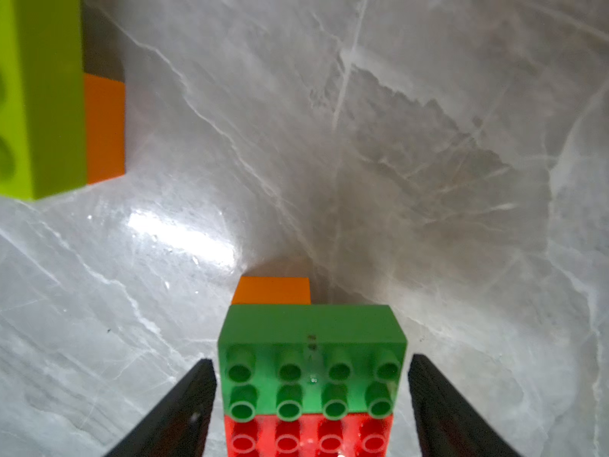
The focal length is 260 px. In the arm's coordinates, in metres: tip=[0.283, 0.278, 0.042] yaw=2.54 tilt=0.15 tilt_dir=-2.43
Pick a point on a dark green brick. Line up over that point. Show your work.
Dark green brick: at (311, 336)
Spot straight below the gripper: (306, 373)
Error right in the image: about 0.001 m
Error up in the image: about 0.019 m
Image right, in the arm's axes = (cos(yaw), sin(yaw)) = (cos(2.54), sin(2.54)) = (-0.824, 0.566)
Image up, in the arm's axes = (-sin(yaw), cos(yaw)) = (-0.566, -0.824)
Move = error right * image right + error up * image up = 0.001 * (-0.824, 0.566) + 0.019 * (-0.566, -0.824) = (-0.012, -0.015) m
Target = tip + move = (0.283, 0.278) + (-0.012, -0.015) = (0.271, 0.263) m
Distance to move = sqrt((-0.012)^2 + (-0.015)^2) = 0.019 m
Lined up to begin with (within 0.02 m)? 0.019 < 0.02, so yes
